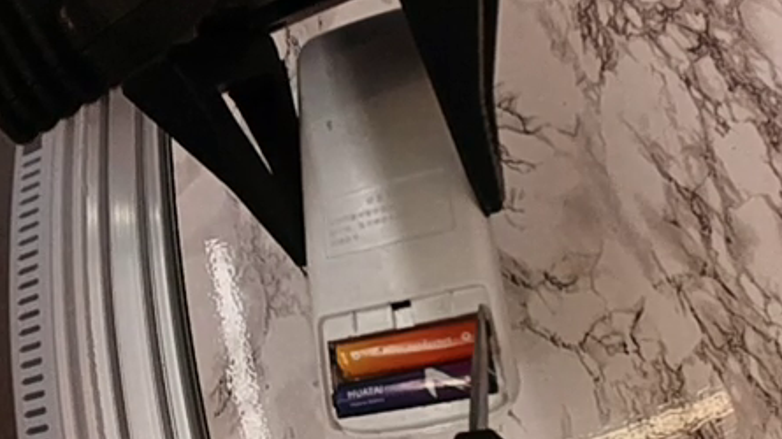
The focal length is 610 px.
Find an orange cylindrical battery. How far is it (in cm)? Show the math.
Pixel: (387, 353)
Opposite edges: (337, 363), (473, 337)
Apparent span = sqrt((473 - 337)^2 + (363 - 337)^2) = 138 px
Real span: about 3.8 cm
Depth = focal length * real span / apparent span = 610 * 3.8 / 138 = 16.8 cm
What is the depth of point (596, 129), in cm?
37.7
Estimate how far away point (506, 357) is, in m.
0.17
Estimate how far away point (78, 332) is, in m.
0.32
